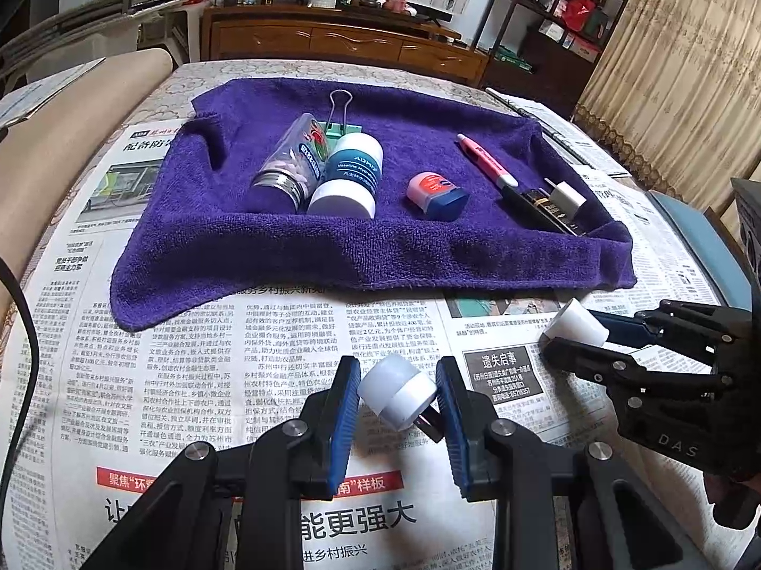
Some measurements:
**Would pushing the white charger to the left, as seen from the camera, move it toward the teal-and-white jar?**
yes

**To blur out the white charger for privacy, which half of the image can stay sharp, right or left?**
left

